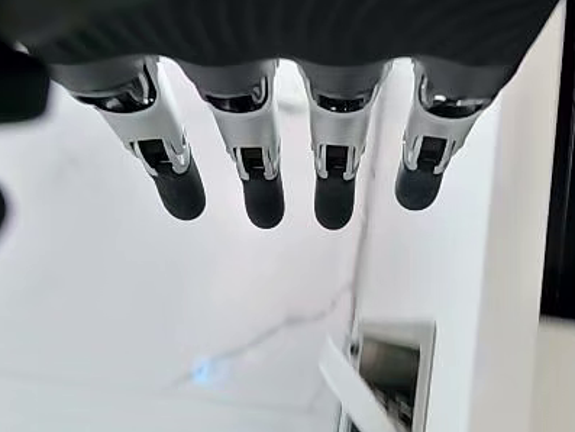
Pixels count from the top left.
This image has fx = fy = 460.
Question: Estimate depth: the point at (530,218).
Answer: That's 0.27 metres.

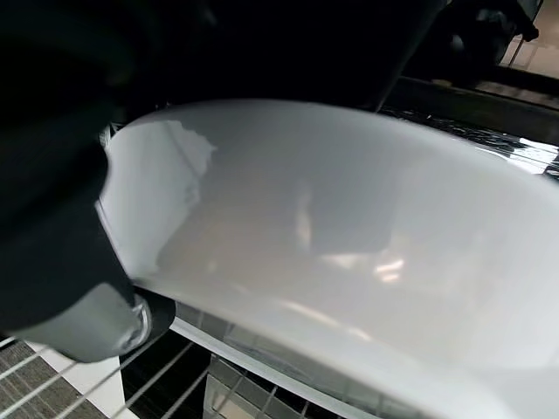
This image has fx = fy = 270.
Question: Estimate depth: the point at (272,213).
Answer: That's 0.07 metres.

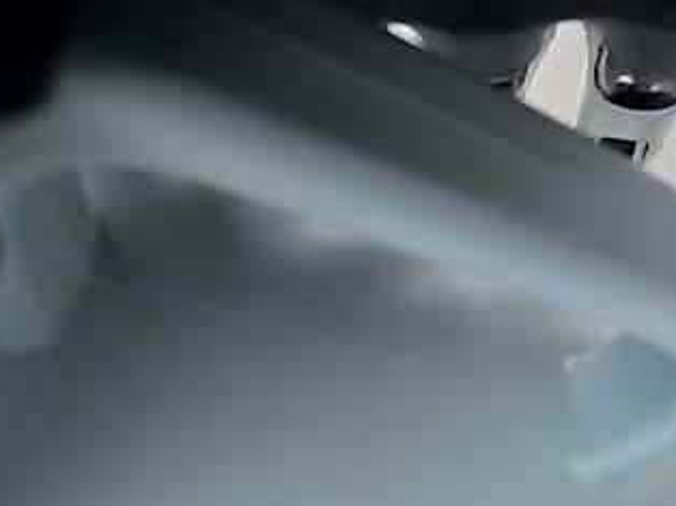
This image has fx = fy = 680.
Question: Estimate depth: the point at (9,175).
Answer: That's 0.06 metres.

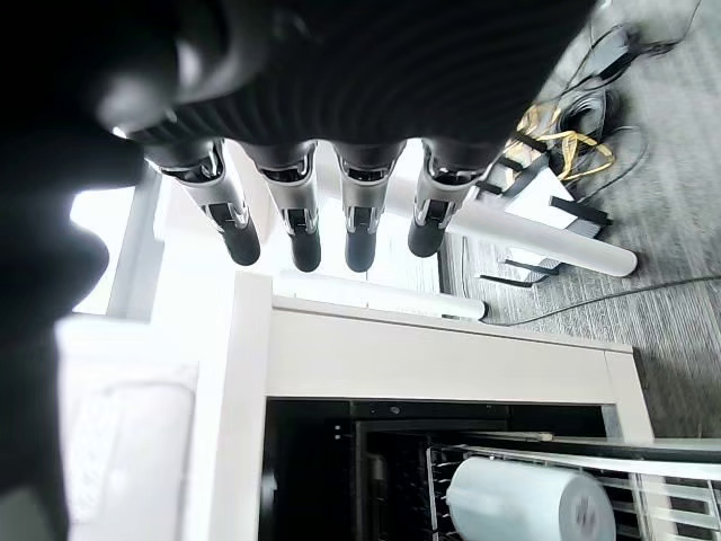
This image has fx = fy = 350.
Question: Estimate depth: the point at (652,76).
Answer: That's 0.77 metres.

